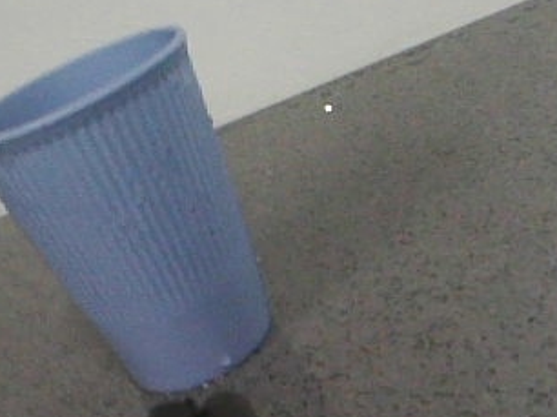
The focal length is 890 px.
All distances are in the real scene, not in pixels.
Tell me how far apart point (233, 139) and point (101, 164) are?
27.4 centimetres

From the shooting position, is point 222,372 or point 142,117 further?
point 222,372

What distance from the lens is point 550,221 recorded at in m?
0.316

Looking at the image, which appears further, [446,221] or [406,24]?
[406,24]

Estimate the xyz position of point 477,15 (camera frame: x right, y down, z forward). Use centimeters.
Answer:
(11.7, -11.4, 54.3)

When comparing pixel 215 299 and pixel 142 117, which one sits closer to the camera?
pixel 142 117

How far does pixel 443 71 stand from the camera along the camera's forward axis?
487 mm

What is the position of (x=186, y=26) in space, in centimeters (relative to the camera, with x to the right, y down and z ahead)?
(-5.6, -11.0, 53.9)

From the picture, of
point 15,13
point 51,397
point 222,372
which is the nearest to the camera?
point 222,372

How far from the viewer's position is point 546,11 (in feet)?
1.656

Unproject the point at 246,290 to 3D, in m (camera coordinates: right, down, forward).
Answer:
(-0.011, 0.028, 0.305)

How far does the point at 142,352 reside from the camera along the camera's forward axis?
0.976 feet

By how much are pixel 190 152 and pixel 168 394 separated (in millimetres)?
89

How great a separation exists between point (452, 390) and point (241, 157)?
26.2 cm

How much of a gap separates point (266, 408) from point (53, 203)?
0.092 m

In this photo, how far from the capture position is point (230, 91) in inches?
21.92

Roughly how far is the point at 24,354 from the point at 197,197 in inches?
5.98

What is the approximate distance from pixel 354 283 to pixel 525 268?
0.062 m

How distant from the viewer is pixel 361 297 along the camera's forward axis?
0.317m

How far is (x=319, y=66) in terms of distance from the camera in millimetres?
553

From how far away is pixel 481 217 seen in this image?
1.101 feet

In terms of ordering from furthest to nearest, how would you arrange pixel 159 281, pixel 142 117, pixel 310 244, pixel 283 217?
pixel 283 217, pixel 310 244, pixel 159 281, pixel 142 117

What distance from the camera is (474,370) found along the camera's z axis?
0.258 meters
